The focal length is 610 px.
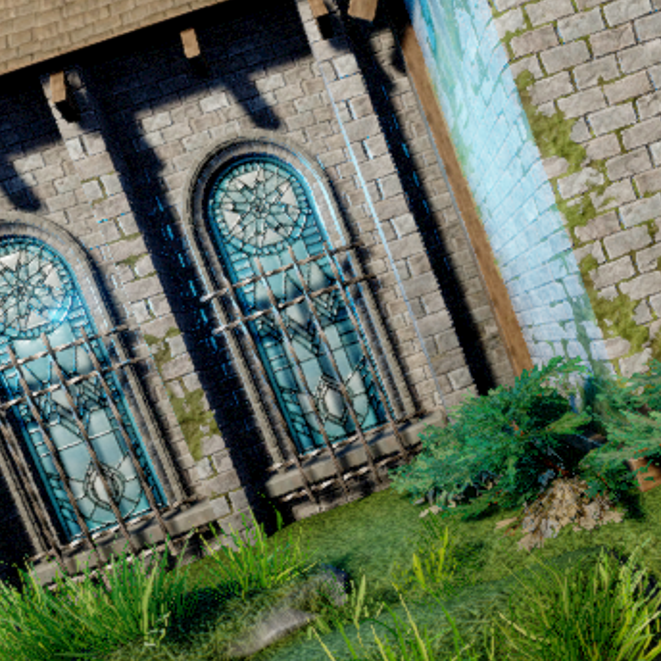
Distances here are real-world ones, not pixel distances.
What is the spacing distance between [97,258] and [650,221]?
250 inches

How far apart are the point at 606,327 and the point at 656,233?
2.81ft

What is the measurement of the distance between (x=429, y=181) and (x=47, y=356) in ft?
16.9

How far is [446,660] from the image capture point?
341 centimetres

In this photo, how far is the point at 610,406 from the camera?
4.94 m

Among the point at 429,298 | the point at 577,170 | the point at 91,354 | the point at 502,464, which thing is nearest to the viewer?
the point at 577,170

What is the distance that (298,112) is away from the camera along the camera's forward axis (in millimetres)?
7931

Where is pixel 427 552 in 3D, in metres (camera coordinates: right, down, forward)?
(0.84, 1.88, 5.03)

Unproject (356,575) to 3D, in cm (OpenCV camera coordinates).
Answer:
(26, 222, 547)

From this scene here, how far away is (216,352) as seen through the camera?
7.97m

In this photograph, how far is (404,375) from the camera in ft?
25.4

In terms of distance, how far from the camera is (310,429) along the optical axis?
7918 millimetres

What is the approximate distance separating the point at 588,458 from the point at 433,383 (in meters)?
2.99

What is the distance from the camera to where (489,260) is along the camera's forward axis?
7404 millimetres

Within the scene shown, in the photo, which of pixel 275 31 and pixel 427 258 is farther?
pixel 275 31

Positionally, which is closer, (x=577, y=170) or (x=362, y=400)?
(x=577, y=170)

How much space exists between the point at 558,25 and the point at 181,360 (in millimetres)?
5245

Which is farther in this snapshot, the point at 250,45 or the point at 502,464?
the point at 250,45

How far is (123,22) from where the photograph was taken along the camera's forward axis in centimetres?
776

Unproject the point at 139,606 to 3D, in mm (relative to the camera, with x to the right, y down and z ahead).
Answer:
(-1426, 2145, 4975)

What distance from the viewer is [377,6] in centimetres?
735

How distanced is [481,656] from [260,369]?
485 cm

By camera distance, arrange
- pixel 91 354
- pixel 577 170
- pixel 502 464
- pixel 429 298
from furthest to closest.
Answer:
pixel 91 354 > pixel 429 298 > pixel 502 464 > pixel 577 170
